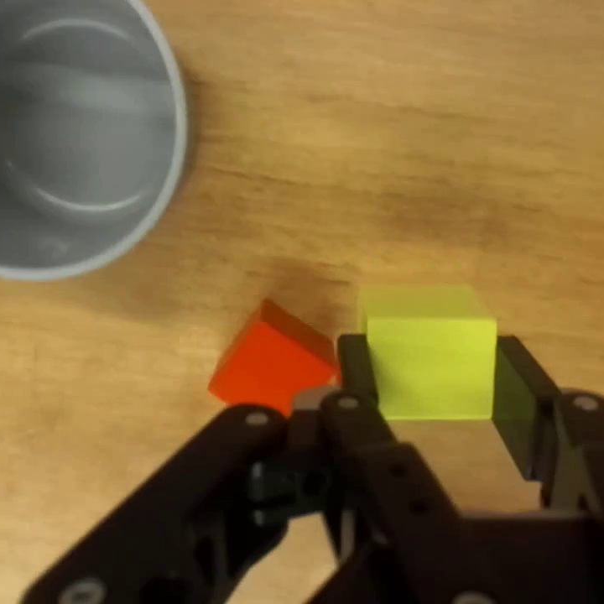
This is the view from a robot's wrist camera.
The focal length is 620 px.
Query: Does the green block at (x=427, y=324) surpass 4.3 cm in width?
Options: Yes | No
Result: No
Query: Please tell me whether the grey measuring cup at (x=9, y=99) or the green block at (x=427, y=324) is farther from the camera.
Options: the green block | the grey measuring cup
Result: the grey measuring cup
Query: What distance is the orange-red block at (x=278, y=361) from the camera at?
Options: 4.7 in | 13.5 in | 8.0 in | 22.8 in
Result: 8.0 in
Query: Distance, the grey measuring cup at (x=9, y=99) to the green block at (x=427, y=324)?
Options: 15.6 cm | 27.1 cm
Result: 15.6 cm
